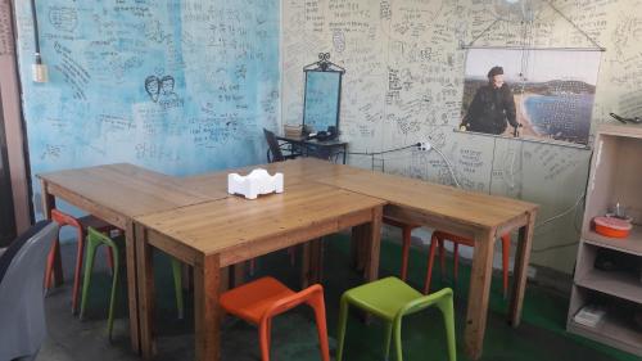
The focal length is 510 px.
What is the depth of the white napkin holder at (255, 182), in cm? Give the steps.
Edge pixels: (227, 188), (284, 179)
True size ≈ 31.4 cm
Apparent size = sqrt((284 - 227)^2 + (188 - 179)^2) = 58 px
Depth = focal length * true size / apparent size = 510 * 31.4 / 58 = 276.1 cm
